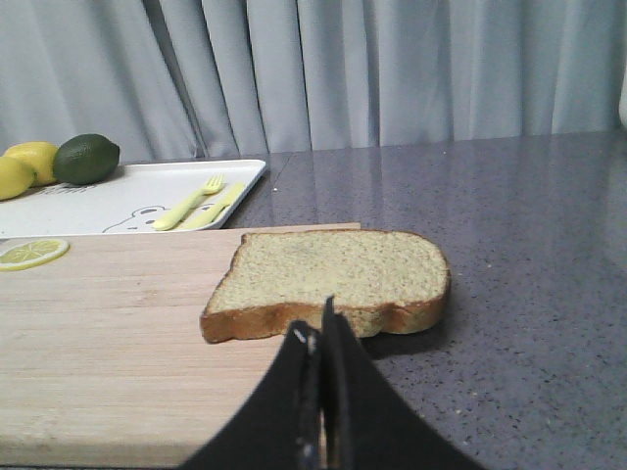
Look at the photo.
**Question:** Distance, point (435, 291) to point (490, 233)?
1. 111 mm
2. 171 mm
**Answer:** 2

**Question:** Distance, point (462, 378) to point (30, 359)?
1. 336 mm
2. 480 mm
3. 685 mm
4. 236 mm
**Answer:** 4

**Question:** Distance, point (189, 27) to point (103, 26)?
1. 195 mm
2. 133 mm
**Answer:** 2

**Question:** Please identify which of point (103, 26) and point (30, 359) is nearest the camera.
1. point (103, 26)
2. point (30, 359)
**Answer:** 2

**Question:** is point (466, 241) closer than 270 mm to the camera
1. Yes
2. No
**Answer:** 2

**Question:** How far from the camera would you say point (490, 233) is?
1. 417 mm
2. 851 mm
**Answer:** 1

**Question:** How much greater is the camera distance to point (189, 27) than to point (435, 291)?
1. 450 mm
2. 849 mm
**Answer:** 1

